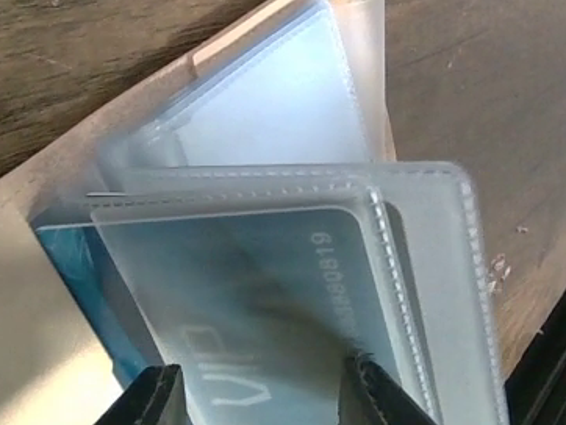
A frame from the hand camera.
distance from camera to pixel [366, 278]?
~86 millimeters
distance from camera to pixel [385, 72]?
~181 millimeters
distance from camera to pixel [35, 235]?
~101 millimeters
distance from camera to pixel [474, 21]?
~224 millimeters
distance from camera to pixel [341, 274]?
~86 millimeters
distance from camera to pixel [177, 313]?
~101 millimeters
